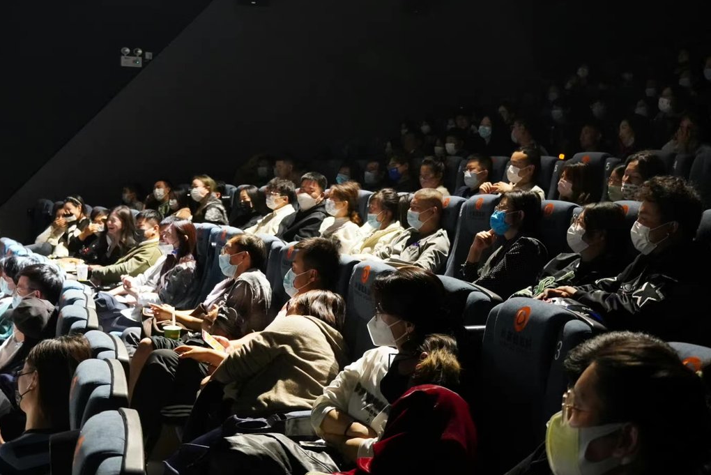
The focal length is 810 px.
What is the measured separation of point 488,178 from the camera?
4.89 m

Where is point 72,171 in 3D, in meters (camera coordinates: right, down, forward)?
(-2.85, -0.66, 8.14)

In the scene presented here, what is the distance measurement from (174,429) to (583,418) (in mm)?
2161

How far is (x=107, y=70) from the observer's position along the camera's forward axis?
8599mm

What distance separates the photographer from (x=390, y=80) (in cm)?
879

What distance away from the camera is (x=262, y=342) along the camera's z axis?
8.32ft

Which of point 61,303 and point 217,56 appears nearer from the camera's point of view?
point 61,303

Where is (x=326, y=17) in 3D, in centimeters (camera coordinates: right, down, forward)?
(-30, -231, 857)

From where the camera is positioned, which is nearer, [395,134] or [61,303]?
[61,303]

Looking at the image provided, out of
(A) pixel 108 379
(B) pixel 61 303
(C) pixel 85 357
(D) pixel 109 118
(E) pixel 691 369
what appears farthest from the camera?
(D) pixel 109 118

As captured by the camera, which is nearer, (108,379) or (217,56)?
(108,379)

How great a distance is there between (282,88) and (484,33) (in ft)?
7.36

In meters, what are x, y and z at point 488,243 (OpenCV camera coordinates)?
(0.56, 0.02, 3.44)

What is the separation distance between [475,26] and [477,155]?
421cm

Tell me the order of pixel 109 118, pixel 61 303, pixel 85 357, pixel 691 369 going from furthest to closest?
1. pixel 109 118
2. pixel 61 303
3. pixel 85 357
4. pixel 691 369

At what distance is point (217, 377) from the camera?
2.58 m

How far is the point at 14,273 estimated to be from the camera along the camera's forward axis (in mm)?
4196

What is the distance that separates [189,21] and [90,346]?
7.09 m

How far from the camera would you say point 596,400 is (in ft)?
4.14

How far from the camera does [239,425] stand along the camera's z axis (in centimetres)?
230

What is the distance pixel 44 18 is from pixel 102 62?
715mm

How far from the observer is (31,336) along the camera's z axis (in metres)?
3.09

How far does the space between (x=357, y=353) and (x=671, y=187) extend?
1104mm
